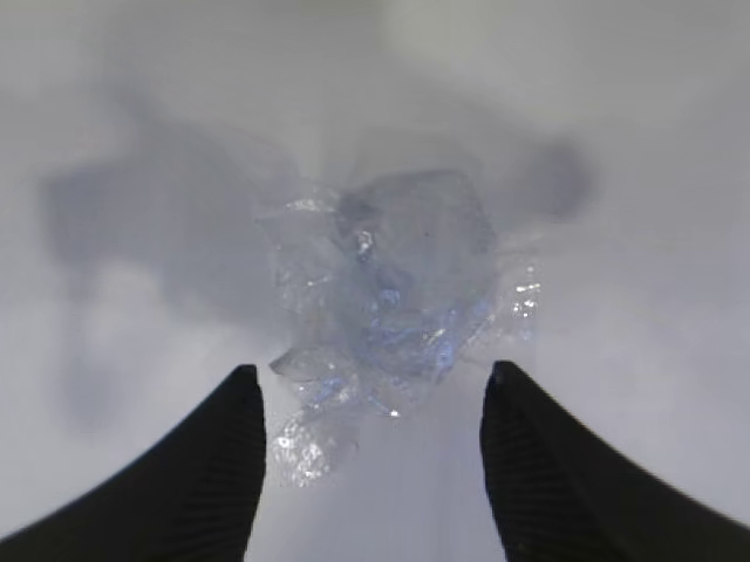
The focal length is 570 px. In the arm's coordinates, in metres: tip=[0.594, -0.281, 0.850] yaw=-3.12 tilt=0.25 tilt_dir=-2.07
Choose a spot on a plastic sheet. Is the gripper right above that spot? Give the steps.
Plastic sheet: pixel (387, 305)
Spot straight below the gripper: (345, 305)
Error right in the image ≈ 0.013 m
Error up in the image ≈ 0.000 m
Image right, in the arm's axes = (cos(yaw), sin(yaw)) = (cos(-3.12), sin(-3.12)) = (-1.000, -0.022)
Image up, in the arm's axes = (-sin(yaw), cos(yaw)) = (0.022, -1.000)
Move = error right × image right + error up × image up = 0.013 × (-1.000, -0.022) + 0.000 × (0.022, -1.000) = (-0.013, 0.000) m
New position = tip + move = (0.594, -0.281) + (-0.013, 0.000) = (0.581, -0.281) m
Distance to move = √((-0.013)² + 0.000²) = 0.013 m
Lined up (within 0.02 m)? 0.013 < 0.02, so yes
